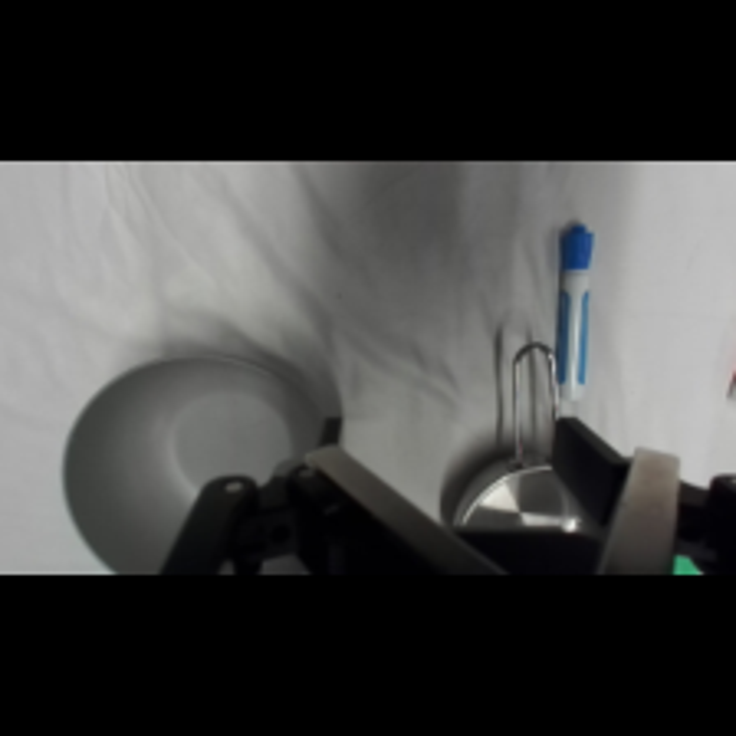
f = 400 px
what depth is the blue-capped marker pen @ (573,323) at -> Approximately 11 inches
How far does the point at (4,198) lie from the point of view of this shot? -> Approximately 10 inches
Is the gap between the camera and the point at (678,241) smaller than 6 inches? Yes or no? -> No
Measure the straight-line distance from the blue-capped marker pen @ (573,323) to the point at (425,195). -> Approximately 6 inches
